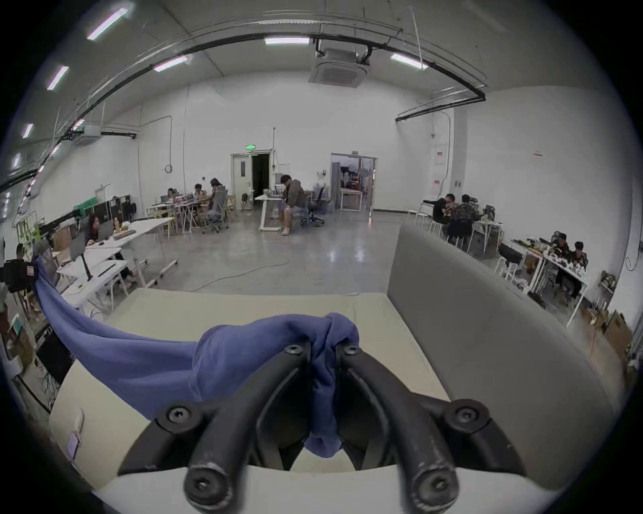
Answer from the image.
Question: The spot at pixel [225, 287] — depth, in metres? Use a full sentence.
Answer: Along the camera's viewing axis, the spot at pixel [225, 287] is 2.030 metres out.

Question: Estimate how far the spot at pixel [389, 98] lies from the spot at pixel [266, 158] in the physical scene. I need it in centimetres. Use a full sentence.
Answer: Going straight from the spot at pixel [266, 158] to the spot at pixel [389, 98] covers 509.1 centimetres.

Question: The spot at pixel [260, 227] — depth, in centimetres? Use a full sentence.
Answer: In this image, the depth of the spot at pixel [260, 227] is roughly 405.9 centimetres.

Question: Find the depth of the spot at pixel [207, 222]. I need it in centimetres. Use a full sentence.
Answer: Along the camera's viewing axis, the spot at pixel [207, 222] is 437.4 centimetres out.

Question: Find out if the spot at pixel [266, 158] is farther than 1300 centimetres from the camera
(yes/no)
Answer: no

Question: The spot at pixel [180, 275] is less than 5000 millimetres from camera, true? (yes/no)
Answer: yes

